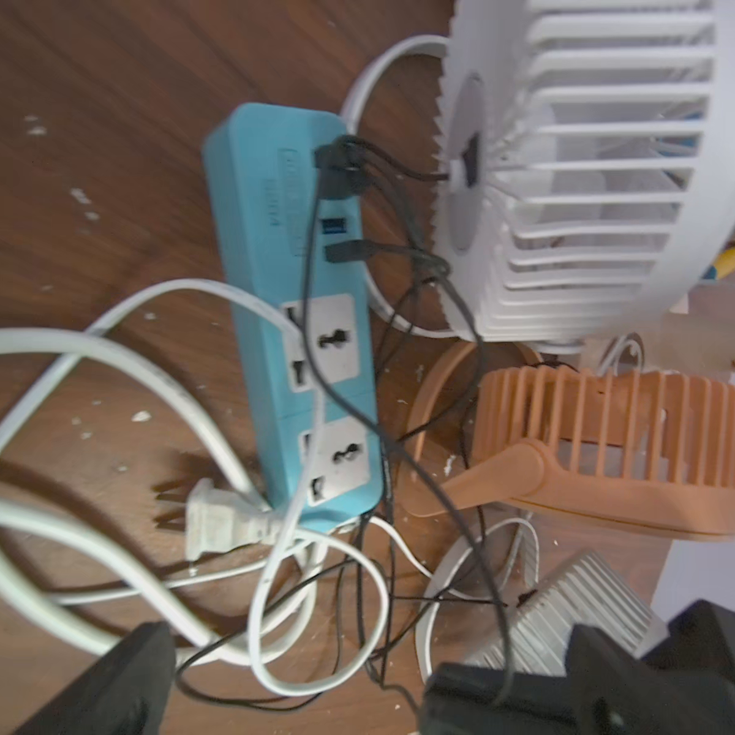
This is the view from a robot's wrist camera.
**Does the orange fan located at (604,438) appear somewhere other than right of the photo's centre?**
no

**With the camera looking straight north, which compass direction, west or east, leads from the teal power strip located at (286,357) toward the orange fan located at (604,438)?**
east

**If this photo were rotated a quarter turn anticlockwise, which part would the loose white plug located at (217,514) end up in, bottom or top?**
bottom

**Would the teal power strip located at (286,357) have a smaller row number than the loose white plug located at (217,514) in an image array where row 0 is the top?**
yes

